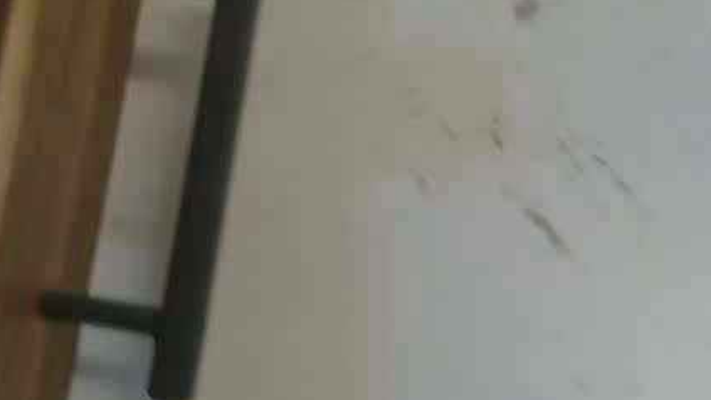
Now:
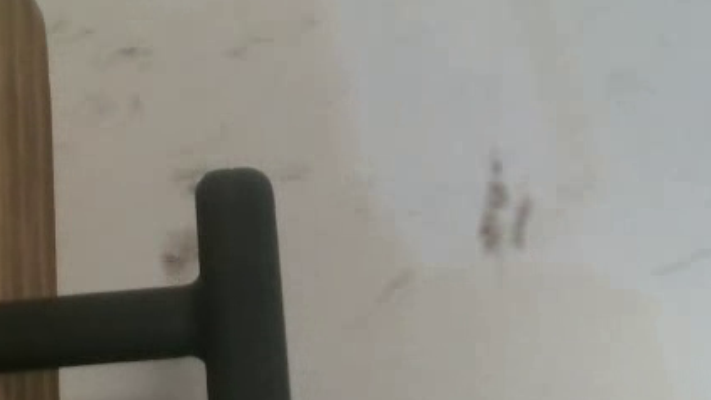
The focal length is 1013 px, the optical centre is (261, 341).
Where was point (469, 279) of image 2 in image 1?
[703, 50]
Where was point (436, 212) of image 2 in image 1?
[692, 5]
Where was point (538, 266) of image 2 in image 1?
out of view
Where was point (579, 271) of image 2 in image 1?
out of view
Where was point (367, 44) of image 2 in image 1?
out of view
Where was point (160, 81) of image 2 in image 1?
out of view
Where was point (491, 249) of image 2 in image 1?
out of view
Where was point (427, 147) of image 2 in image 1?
out of view
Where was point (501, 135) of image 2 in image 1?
out of view
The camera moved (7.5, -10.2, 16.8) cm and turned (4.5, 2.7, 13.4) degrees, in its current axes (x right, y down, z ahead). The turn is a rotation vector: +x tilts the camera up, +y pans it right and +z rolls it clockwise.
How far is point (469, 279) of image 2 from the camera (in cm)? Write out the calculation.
In image 1: (703, 50)
Lens distortion: small
Corrected for the turn = (703, 50) rotated by (-4.5, -2.7, -13.4) degrees = (572, 53)
Parallax in y = 53 − 279 = -226 px
Pixels from centre = 53 − 341 = -288 px
Depth = (focal length × move down − pixels from centre × move ahead) ÷ parallax = (1013 × (-10.2) − (-288) × 16.8) ÷ (-226) = (-10332.6 − (-4838.4)) ÷ (-226) = -5494.2 ÷ (-226) = 24.3 cm
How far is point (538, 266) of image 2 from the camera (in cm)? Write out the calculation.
In image 1: out of view, so can't triangulate
Depth by eye ≈ 25.0 cm
